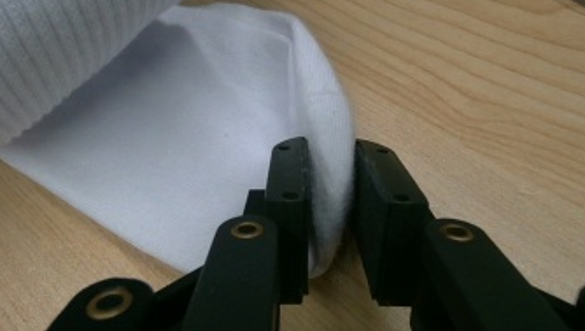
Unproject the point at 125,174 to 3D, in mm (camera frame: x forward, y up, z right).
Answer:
(110, -3, -48)

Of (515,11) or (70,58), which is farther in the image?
(515,11)

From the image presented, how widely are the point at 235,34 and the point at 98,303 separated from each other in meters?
0.109

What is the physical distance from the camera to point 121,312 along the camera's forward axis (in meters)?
0.054

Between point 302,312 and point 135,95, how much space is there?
0.090m

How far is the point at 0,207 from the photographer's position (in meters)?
0.124

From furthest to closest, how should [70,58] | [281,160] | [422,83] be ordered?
[422,83], [70,58], [281,160]

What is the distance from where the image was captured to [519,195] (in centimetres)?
11.0

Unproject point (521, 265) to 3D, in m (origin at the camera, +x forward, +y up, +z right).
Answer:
(0.101, -0.027, 0.061)

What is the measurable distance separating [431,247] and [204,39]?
11.5cm

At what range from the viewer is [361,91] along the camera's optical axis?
0.135 m

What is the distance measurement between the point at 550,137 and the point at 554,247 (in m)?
0.037

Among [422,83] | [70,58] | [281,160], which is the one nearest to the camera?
[281,160]

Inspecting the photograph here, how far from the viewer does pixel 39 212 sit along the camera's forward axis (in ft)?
0.401

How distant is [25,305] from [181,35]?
0.334 feet

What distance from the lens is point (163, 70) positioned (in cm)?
13.8

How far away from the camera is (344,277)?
100 millimetres

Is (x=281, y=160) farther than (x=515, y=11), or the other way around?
(x=515, y=11)

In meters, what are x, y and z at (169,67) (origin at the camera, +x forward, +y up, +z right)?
(0.138, 0.036, -0.045)

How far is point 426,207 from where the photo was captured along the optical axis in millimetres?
70

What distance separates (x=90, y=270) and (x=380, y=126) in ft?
0.326

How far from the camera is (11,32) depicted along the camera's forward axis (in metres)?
0.094

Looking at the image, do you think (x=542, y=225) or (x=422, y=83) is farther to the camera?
(x=422, y=83)
